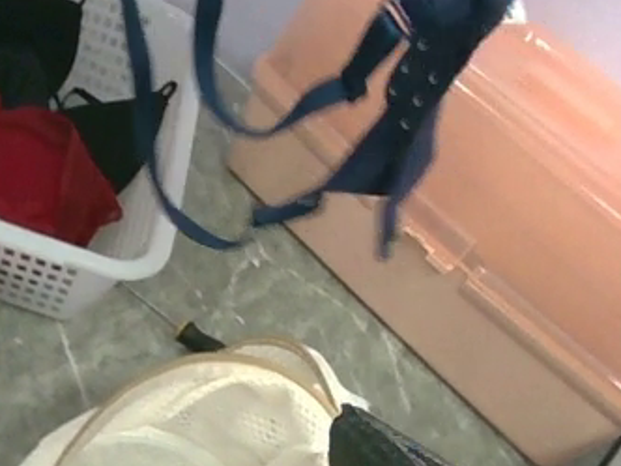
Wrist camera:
Question: What's the camera's distance to point (575, 266)?
Answer: approx. 24.7 inches

Question: How far from point (2, 214) is point (442, 408)?
Answer: approx. 15.5 inches

Question: Quick one: depth of point (408, 77)?
Answer: approx. 12.4 inches

Question: At what distance from the camera does point (274, 328) appear?
Answer: approx. 26.2 inches

Question: Based on this photo, what's the distance between point (575, 266) and point (274, 328)?
Answer: approx. 8.8 inches

Question: What distance separates point (442, 408) from the camera?
Answer: approx. 27.4 inches

Question: I'm wondering how far point (290, 70) is from point (214, 465).
Answer: approx. 13.9 inches

